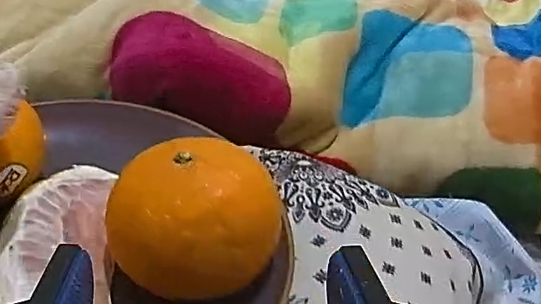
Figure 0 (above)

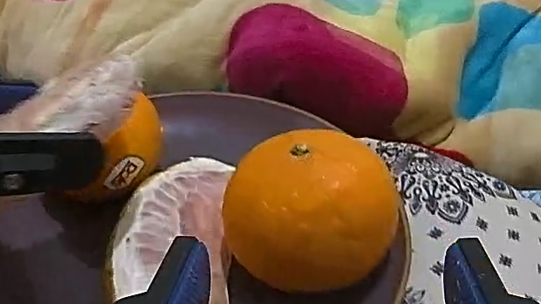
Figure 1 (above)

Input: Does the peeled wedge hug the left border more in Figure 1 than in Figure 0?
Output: no
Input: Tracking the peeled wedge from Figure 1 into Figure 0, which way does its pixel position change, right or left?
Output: left
